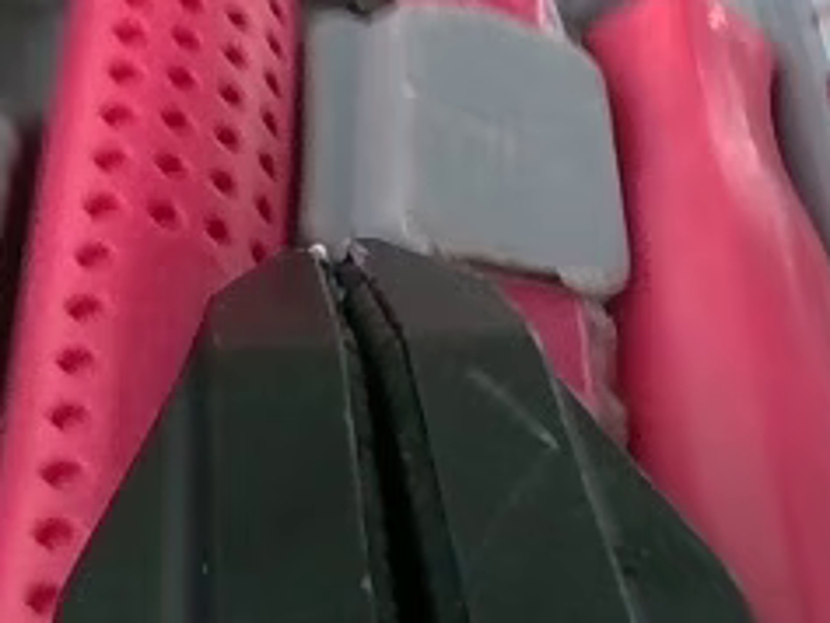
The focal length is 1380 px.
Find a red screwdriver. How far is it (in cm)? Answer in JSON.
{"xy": [765, 365], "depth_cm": 11.2}
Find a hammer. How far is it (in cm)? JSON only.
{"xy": [152, 124], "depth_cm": 11.0}
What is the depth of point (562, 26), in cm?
14.1
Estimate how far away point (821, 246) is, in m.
0.126
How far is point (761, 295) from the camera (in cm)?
11.6
